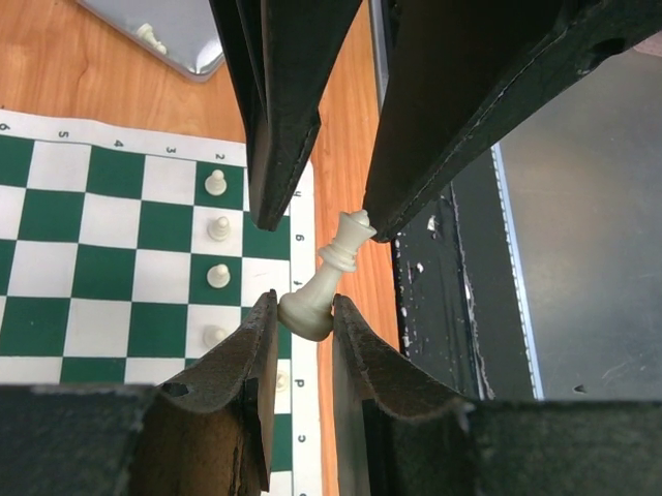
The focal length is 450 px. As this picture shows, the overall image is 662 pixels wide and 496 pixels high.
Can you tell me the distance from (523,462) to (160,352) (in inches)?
11.55

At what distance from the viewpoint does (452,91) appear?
0.361 feet

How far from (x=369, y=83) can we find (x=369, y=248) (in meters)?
0.167

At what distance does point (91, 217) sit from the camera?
0.300 meters

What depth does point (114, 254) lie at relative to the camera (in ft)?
0.978

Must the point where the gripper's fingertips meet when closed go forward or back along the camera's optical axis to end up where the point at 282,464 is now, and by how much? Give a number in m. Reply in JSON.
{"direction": "forward", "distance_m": 0.149}

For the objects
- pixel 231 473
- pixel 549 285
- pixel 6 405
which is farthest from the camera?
pixel 549 285

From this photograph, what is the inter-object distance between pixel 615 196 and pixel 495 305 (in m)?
0.225

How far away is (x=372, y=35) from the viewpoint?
17.76 inches

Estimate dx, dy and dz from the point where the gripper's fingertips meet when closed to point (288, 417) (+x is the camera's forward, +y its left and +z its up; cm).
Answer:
(16.0, 2.2, -9.9)

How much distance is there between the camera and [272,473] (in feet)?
0.964

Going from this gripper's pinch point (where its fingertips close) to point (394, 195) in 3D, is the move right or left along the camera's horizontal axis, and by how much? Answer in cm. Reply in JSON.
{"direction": "right", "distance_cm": 2.7}

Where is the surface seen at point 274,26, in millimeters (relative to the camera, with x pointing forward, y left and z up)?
(78, 10, 39)

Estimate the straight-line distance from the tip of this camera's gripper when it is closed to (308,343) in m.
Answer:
0.188

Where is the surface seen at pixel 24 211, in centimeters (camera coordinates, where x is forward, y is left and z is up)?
(28.5, 20.3, 2.4)

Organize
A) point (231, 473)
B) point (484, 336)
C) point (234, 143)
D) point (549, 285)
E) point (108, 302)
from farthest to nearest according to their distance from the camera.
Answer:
point (549, 285)
point (484, 336)
point (234, 143)
point (108, 302)
point (231, 473)

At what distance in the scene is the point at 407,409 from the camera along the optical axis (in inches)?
2.56

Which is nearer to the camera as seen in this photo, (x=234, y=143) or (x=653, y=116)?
(x=234, y=143)

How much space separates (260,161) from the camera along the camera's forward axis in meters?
0.115

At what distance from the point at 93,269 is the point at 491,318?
0.319 metres

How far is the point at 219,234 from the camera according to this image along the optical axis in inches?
12.69

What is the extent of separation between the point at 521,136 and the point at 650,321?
9.00 inches

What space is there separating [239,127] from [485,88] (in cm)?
29.2

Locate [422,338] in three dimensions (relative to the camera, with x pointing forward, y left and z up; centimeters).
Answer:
(36.8, -7.4, -7.4)

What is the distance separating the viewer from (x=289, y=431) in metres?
0.306

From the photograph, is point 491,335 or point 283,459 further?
point 491,335

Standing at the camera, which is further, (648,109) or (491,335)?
(648,109)
